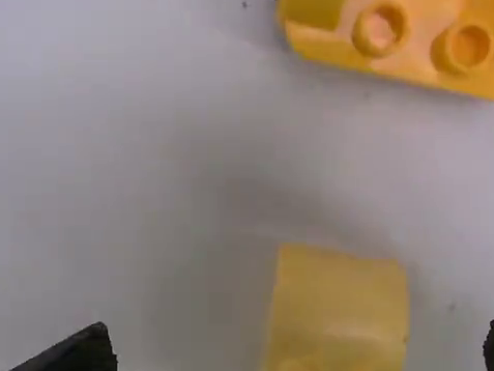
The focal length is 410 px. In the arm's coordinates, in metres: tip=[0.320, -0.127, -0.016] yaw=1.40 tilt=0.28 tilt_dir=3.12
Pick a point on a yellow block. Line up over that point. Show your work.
Yellow block: at (338, 327)
Spot straight below the gripper: (300, 343)
Gap right in the picture ≈ 0.009 m
Gap up in the picture ≈ 0.009 m
Picture right, in the arm's axes = (cos(yaw), sin(yaw)) = (cos(1.40), sin(1.40)) = (0.170, 0.985)
Picture up, in the arm's axes = (-sin(yaw), cos(yaw)) = (-0.985, 0.170)
Move = gap right * picture right + gap up * picture up = 0.009 * (0.170, 0.985) + 0.009 * (-0.985, 0.170) = (-0.007, 0.010) m
New position = tip + move = (0.320, -0.127) + (-0.007, 0.010) = (0.313, -0.117) m
Distance to move = sqrt((-0.007)^2 + 0.010^2) = 0.012 m
Lined up to begin with (within 0.02 m)? 0.012 < 0.02, so yes
